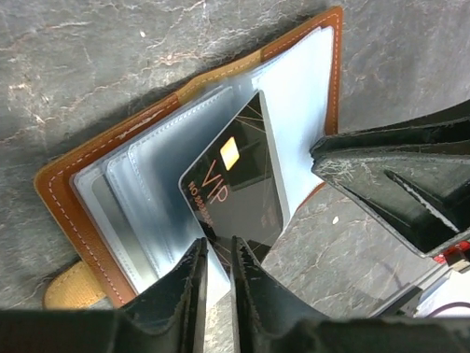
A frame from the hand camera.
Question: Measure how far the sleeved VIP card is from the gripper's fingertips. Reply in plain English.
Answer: That's about 2.4 cm.

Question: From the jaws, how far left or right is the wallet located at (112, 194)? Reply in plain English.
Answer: 3.6 cm left to line up with the wallet located at (112, 194).

